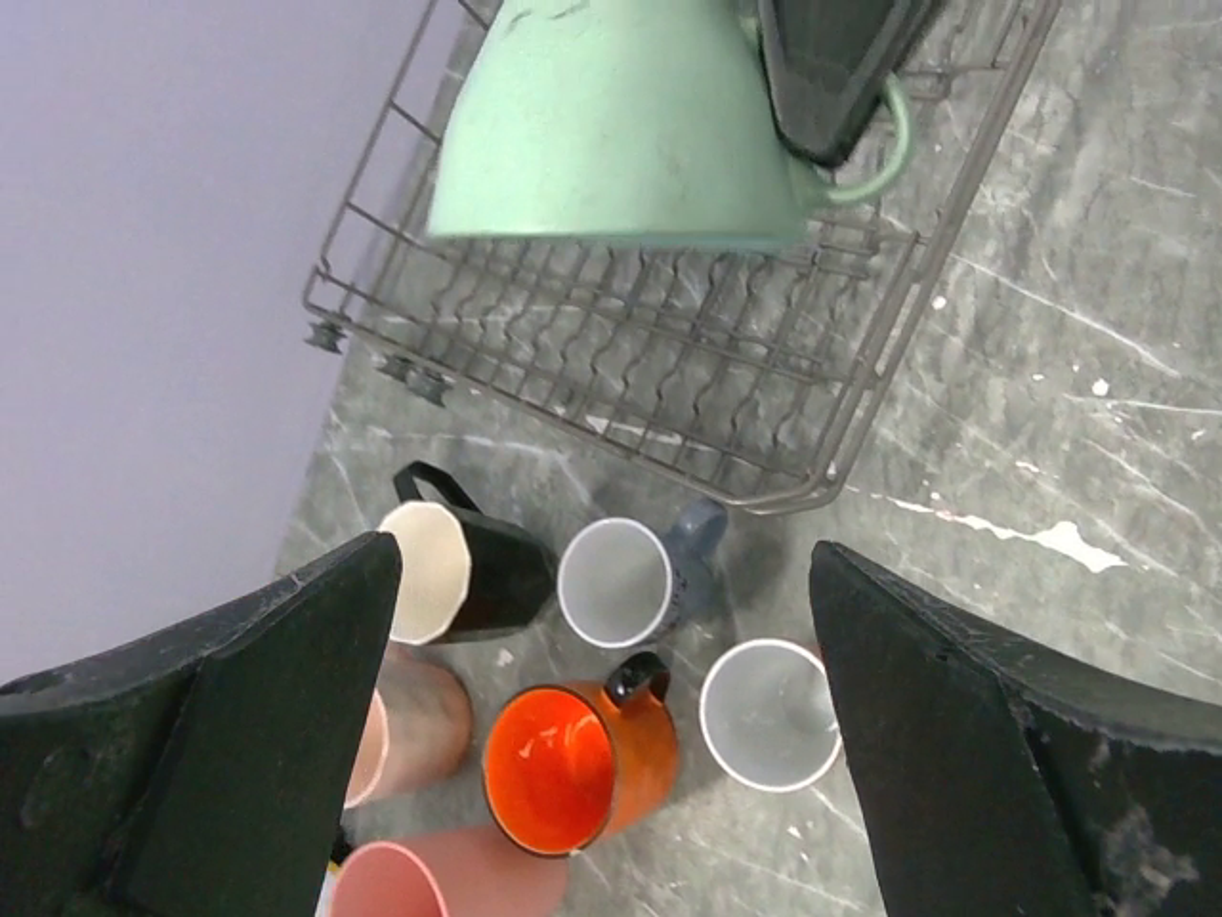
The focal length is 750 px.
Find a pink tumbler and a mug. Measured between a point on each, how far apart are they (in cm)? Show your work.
Pink tumbler: pixel (468, 870), depth ~ 39.6 cm
Mug: pixel (579, 753), depth ~ 47.1 cm
Gap across the image ~ 6.5 cm
Depth gap = 47.1 - 39.6 = 7.5 cm
Total distance = sqrt(gap across the image**2 + depth gap**2) = sqrt(6.5**2 + 7.5**2) = 9.9 cm
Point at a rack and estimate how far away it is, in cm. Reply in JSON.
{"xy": [736, 373], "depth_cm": 48.2}
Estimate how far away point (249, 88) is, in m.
0.537
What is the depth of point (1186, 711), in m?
0.070
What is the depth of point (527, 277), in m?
0.584
